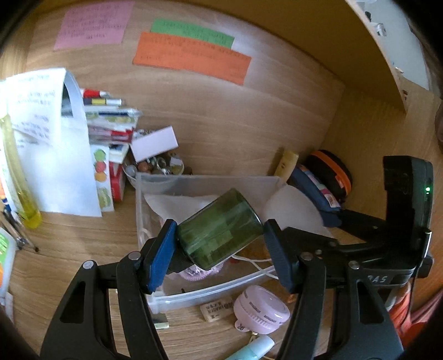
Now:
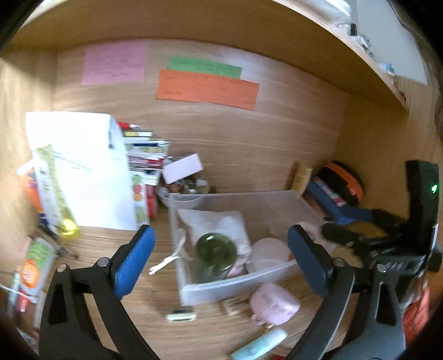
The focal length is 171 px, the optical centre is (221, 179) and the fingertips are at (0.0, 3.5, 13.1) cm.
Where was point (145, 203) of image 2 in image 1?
[109, 184]
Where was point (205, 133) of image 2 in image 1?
[185, 106]
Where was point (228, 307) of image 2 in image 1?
[207, 313]
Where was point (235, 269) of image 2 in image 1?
[214, 268]
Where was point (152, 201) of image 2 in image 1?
[117, 181]
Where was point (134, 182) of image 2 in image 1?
[97, 158]
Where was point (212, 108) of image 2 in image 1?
[196, 78]
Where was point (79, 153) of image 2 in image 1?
[33, 123]
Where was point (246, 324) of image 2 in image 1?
[229, 331]
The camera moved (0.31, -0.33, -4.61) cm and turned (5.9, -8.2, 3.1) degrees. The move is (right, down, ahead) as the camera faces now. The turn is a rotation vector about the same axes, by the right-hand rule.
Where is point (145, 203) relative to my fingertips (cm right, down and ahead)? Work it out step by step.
In image 1: (109, 184)
Lens distortion: too large to triangulate
Depth ≈ 27.1 cm
Right of the camera ≈ -13.0 cm
Down from the camera ≈ 4.0 cm
From the fingertips = (right, down, depth) - fingertips = (-13.0, 4.0, 27.1) - (0.0, 3.5, 13.1) = (-13.0, 0.5, 14.0) cm
Between the fingers? no
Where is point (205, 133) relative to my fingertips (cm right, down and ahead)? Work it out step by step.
In image 1: (185, 106)
Lens distortion: small
With the camera's turn undone = (185, 106) rotated by (-5.9, 8.2, -3.1) degrees = (208, 129)
Shift in y = 129 - 133 = -4 px, too small to triangulate
Depth ≈ 35.3 cm
Right of the camera ≈ -3.4 cm
Down from the camera ≈ -9.9 cm
From the fingertips = (right, down, depth) - fingertips = (-3.4, -9.9, 35.3) - (0.0, 3.5, 13.1) = (-3.4, -13.4, 22.2) cm
Between the fingers? no
